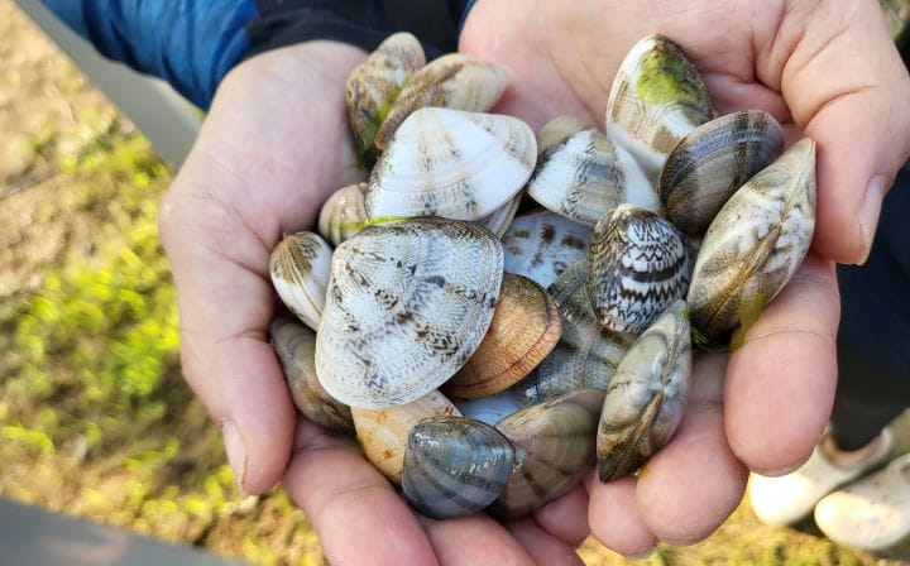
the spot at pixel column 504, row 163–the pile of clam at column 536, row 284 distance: 3 cm.
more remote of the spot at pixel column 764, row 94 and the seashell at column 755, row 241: The spot at pixel column 764, row 94.
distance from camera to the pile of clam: 26 cm.
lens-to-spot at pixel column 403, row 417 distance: 24 cm.
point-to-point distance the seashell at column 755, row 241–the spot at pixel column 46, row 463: 22 cm.
